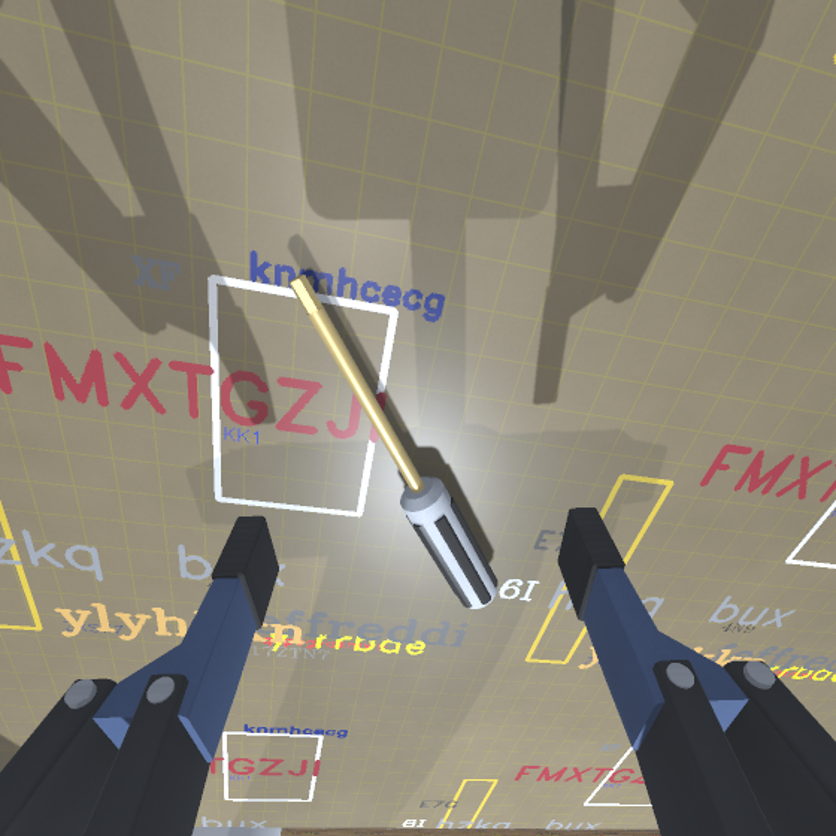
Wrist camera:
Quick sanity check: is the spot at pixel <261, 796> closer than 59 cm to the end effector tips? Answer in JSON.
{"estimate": true}
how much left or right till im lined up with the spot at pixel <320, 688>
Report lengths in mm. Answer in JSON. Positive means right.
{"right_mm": -52}
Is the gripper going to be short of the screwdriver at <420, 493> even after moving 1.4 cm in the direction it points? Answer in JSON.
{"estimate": true}
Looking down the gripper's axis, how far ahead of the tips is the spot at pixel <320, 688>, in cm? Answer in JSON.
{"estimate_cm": 3.2}
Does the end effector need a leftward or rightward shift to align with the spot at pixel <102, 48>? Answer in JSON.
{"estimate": "left"}
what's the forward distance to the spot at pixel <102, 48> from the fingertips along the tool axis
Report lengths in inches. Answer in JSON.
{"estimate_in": 1.7}
